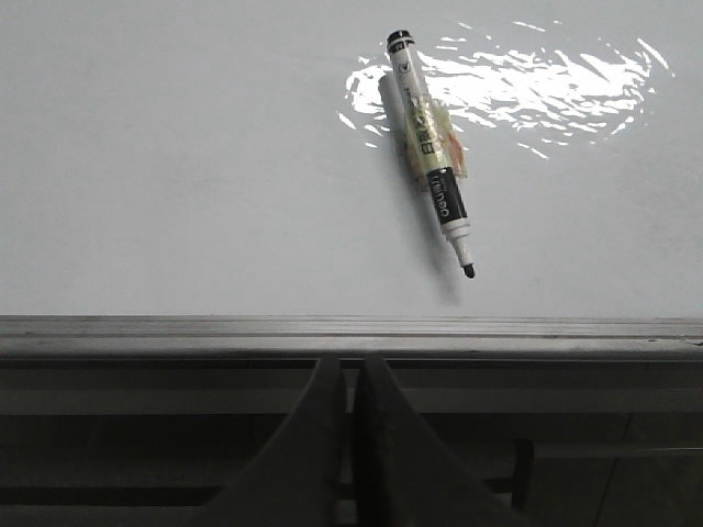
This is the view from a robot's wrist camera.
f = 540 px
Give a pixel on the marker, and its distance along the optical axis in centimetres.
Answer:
(x=428, y=154), 28.0 cm
